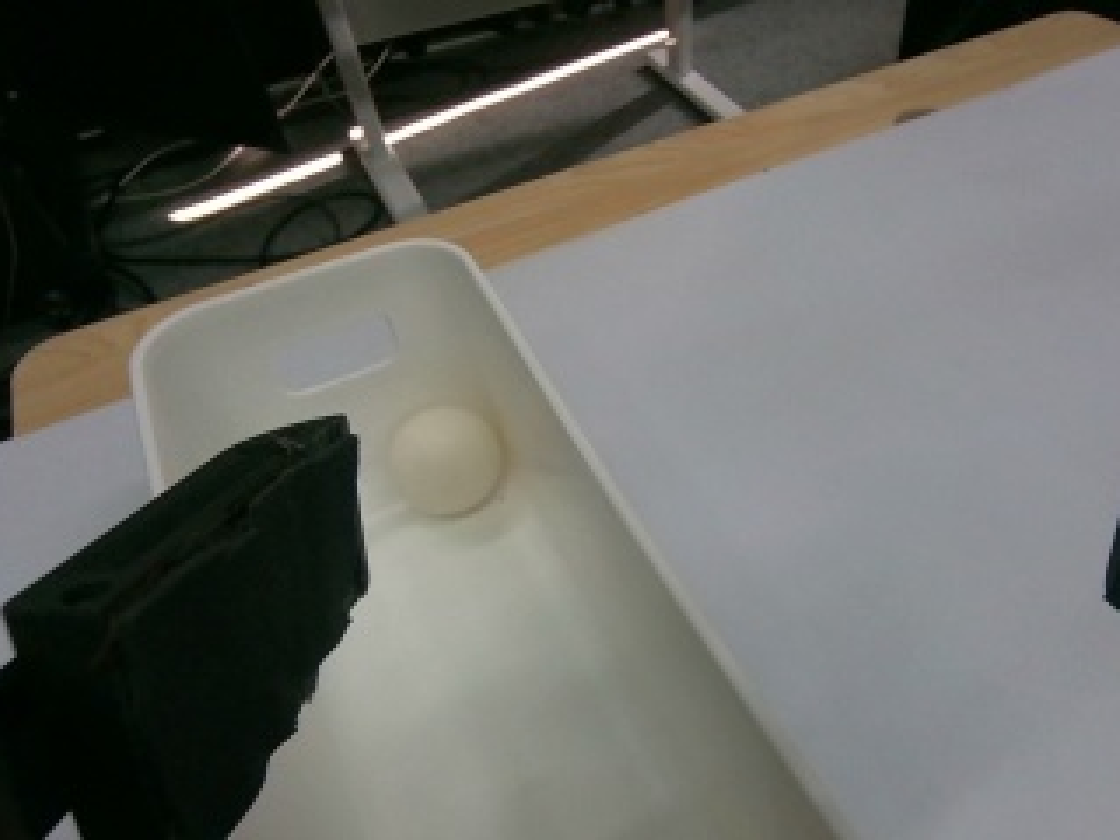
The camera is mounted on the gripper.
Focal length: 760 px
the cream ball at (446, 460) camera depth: 10 inches
